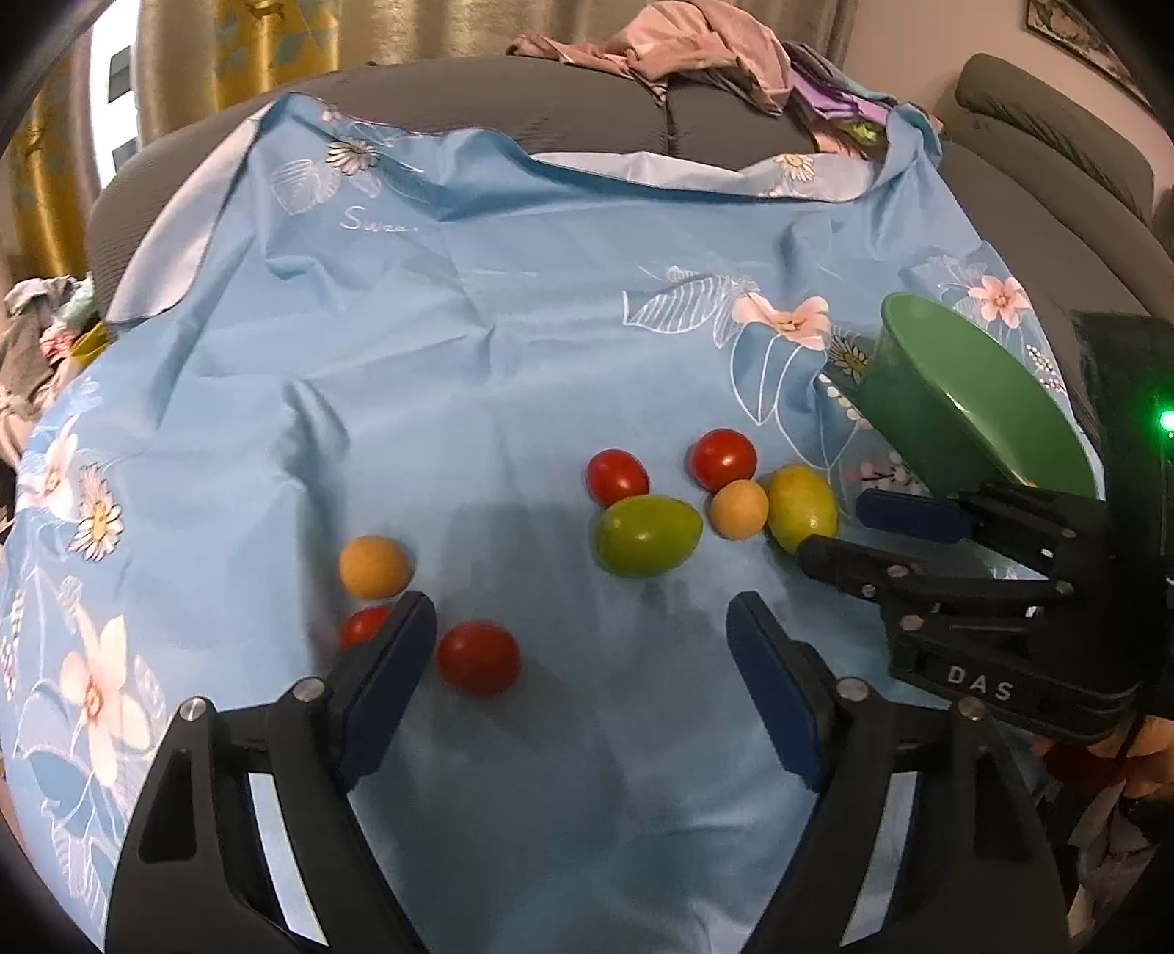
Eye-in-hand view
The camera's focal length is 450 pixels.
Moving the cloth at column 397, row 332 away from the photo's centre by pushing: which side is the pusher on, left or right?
right
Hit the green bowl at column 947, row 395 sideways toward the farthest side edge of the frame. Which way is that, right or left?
left
